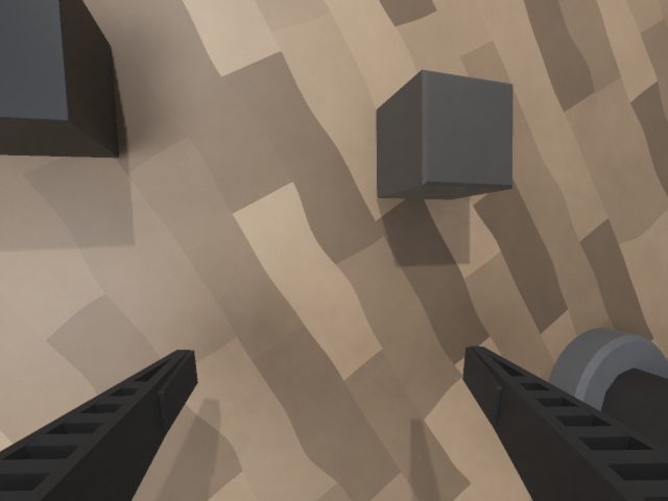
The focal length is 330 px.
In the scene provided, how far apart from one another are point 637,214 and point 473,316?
147 mm

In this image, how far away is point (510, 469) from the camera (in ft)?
0.655

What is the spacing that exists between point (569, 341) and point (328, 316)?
162mm

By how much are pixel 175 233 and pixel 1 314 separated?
0.067 meters

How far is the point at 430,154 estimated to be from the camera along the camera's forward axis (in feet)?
0.413

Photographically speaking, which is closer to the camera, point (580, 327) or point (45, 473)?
point (45, 473)

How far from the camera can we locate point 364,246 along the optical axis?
0.166 metres

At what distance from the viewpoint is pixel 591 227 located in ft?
0.700

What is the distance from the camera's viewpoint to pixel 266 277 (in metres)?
0.152

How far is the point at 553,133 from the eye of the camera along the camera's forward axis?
0.660 feet

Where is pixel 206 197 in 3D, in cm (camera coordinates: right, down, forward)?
(-5.5, -2.3, 14.3)

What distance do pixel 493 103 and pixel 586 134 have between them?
0.122 m

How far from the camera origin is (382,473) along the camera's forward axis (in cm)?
17.3

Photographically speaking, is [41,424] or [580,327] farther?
[580,327]

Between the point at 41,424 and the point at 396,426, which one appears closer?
the point at 41,424

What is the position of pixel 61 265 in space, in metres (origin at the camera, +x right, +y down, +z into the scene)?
(-0.106, 0.006, 0.128)

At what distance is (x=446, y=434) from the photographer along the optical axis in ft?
0.606

